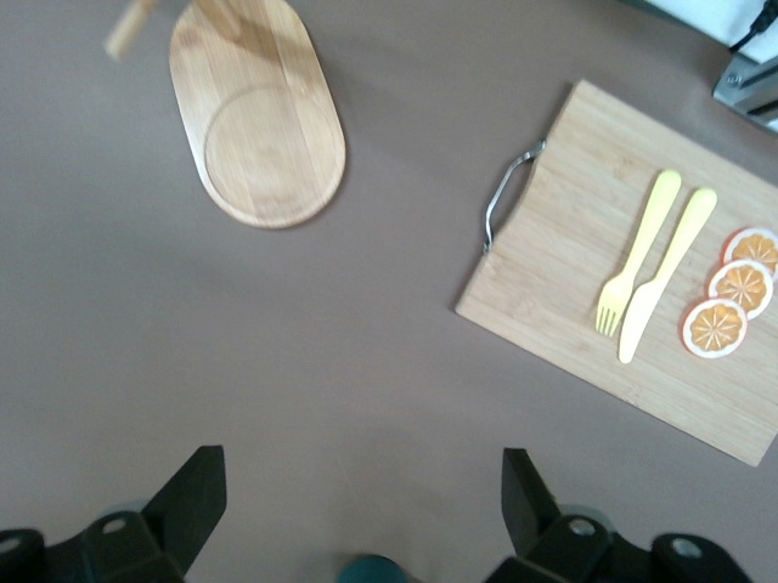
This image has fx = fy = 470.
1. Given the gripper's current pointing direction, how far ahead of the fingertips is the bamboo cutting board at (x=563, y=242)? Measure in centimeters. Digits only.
27.6
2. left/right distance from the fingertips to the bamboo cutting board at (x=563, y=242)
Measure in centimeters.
right by 16.6
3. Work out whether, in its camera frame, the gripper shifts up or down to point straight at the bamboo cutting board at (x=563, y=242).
up
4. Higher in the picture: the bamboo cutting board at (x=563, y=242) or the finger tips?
the bamboo cutting board at (x=563, y=242)
